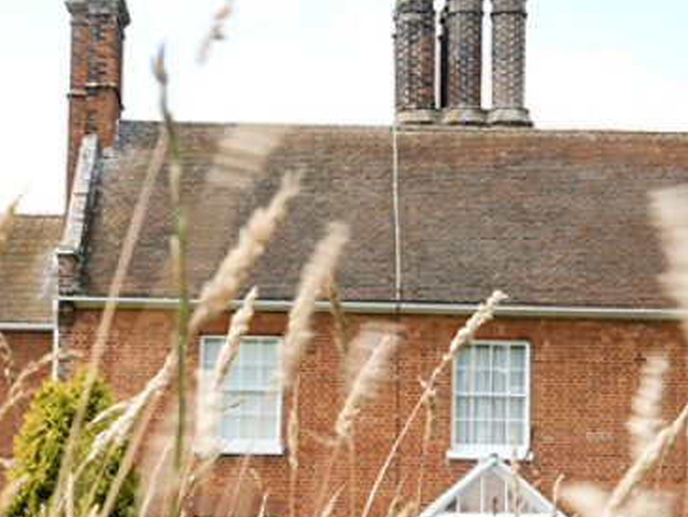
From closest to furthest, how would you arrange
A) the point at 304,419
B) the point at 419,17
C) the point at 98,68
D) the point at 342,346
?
the point at 342,346 < the point at 304,419 < the point at 98,68 < the point at 419,17

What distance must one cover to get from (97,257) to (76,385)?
4356 millimetres

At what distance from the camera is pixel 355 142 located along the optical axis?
2203 cm

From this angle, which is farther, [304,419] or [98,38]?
[98,38]

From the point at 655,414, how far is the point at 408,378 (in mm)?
16623

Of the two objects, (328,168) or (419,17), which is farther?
(419,17)

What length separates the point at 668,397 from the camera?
19.3 metres

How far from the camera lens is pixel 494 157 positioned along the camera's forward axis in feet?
71.9

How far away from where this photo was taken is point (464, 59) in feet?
83.6

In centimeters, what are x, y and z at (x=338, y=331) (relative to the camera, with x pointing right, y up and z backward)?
(-1, -9, -172)

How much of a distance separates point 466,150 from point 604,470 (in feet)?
20.1

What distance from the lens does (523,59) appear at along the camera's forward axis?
2565 cm

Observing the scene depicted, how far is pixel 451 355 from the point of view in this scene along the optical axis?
7.21 feet

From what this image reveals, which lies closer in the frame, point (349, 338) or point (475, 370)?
point (349, 338)

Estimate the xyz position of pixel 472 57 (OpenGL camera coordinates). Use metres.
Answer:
(2.32, 3.66, -25.49)

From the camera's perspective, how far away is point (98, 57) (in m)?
21.4

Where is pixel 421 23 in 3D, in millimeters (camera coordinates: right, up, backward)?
(1413, 4358, -25898)

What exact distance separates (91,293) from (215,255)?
180 cm

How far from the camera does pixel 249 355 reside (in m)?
18.8

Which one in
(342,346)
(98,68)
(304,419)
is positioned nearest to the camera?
(342,346)

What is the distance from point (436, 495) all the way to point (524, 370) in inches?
81.0

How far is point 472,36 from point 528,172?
486cm

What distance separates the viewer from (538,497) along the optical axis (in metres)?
17.8
